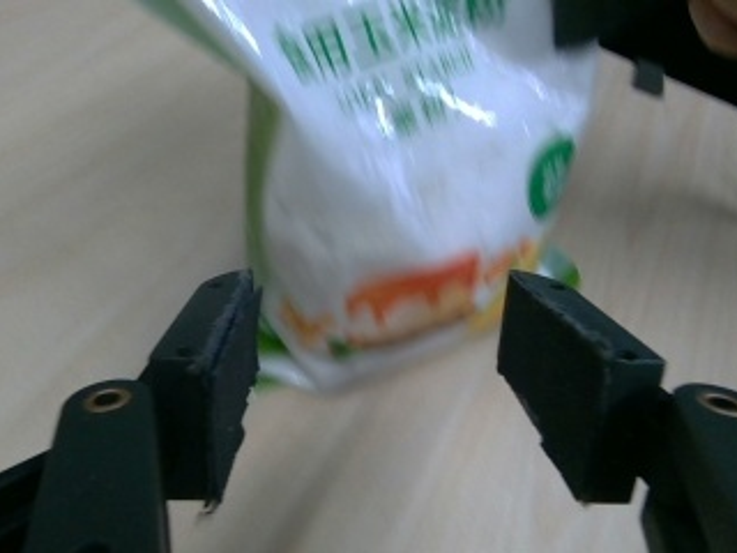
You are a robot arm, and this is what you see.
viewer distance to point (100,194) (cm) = 19.7
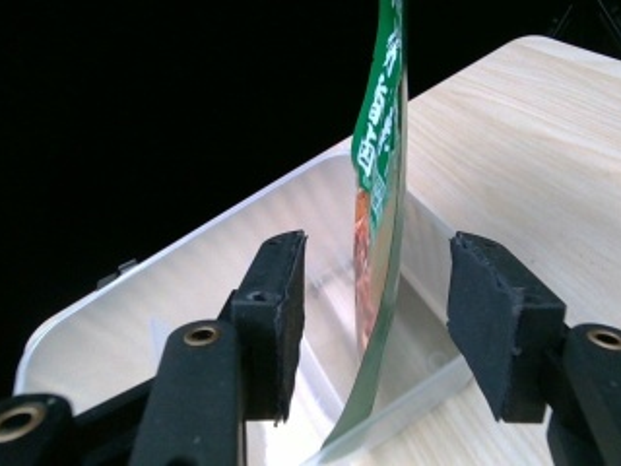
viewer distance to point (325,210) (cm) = 29.5
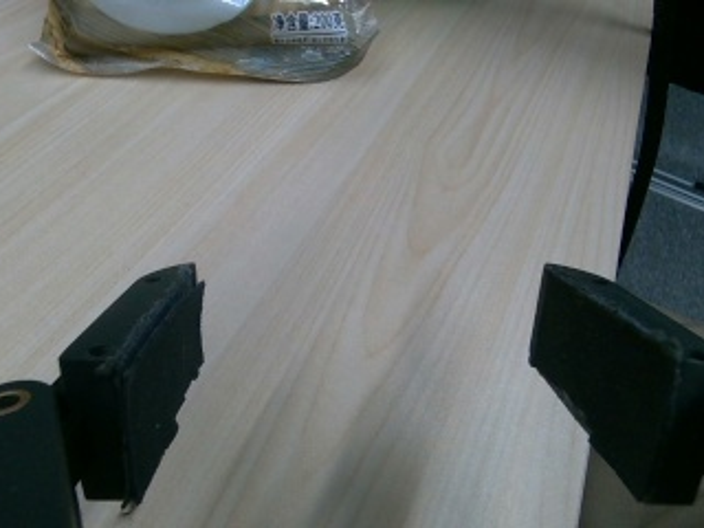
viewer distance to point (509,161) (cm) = 20.8
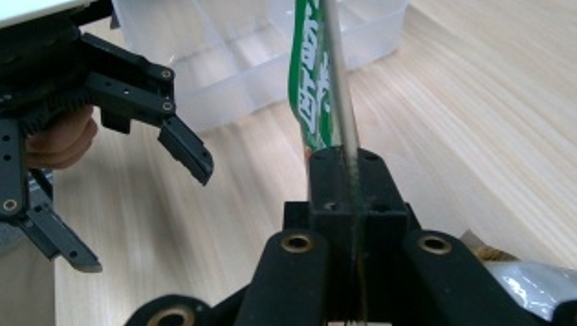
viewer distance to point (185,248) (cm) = 27.7
